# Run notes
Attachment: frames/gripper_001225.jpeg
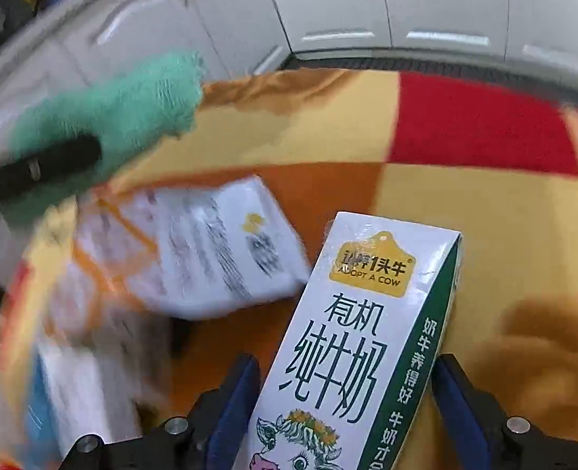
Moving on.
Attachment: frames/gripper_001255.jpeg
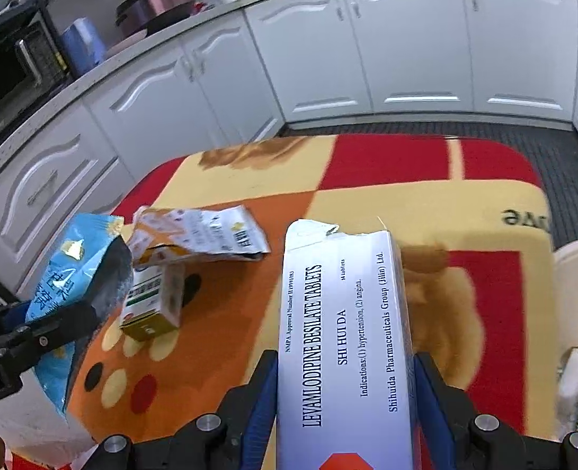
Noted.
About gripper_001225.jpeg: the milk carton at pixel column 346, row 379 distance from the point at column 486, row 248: 95mm
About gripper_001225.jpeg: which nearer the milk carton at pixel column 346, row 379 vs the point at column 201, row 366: The milk carton at pixel column 346, row 379
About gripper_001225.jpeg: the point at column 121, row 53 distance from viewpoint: 640mm
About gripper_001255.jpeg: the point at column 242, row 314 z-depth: 237mm
